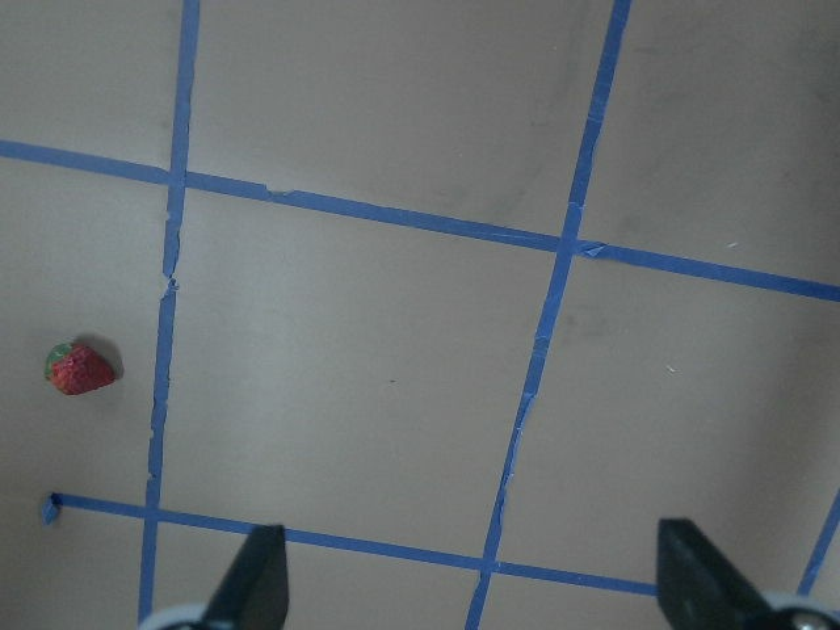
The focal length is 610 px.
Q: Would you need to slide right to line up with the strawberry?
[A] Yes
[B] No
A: B
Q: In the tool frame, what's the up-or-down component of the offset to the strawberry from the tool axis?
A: 0.2 centimetres up.
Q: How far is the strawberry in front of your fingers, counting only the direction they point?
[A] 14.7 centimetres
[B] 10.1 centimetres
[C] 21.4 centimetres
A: C
